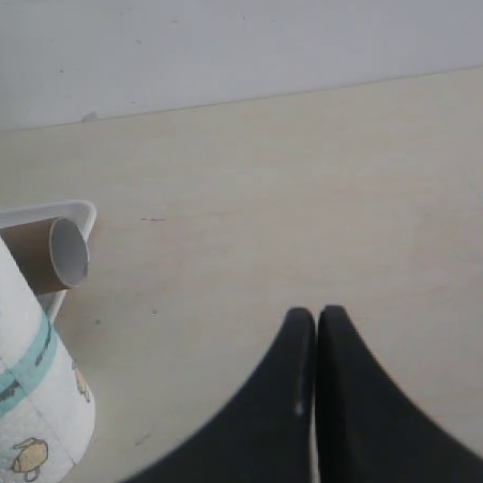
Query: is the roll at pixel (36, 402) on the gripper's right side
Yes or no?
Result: no
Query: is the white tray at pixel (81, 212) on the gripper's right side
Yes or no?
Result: no
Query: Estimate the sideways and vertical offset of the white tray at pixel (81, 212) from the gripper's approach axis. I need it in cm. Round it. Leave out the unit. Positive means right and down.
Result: (-21, 11)
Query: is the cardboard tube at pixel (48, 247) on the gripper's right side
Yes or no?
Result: no
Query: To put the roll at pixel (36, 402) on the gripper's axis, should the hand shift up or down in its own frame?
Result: down
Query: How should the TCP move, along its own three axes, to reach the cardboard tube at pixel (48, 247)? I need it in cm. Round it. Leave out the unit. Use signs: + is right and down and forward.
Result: (-18, 8, 23)
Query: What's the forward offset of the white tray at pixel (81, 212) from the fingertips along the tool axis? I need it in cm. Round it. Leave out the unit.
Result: 36
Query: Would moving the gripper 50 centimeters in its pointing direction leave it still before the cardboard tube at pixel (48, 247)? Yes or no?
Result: no
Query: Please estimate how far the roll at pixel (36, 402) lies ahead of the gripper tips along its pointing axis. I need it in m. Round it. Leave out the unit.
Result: 0.11
